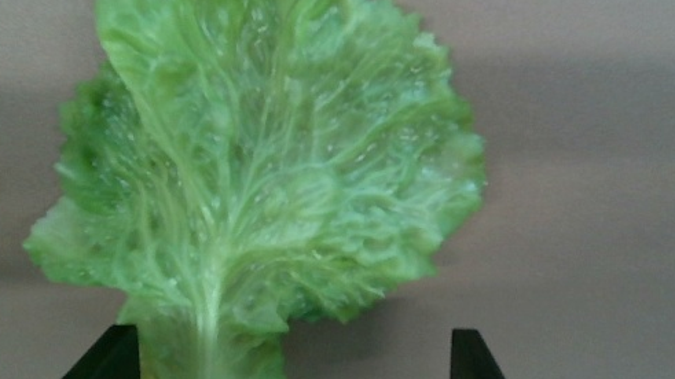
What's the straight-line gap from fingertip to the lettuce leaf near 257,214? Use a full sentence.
From the end effector fingertips to the lettuce leaf near 257,214 it is 5.1 centimetres.
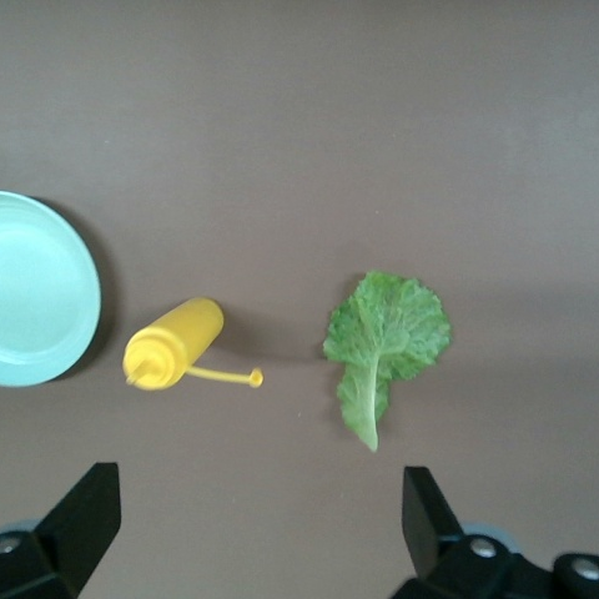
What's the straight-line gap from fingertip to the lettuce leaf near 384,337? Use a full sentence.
From the end effector fingertips to the lettuce leaf near 384,337 it is 32.2 centimetres.
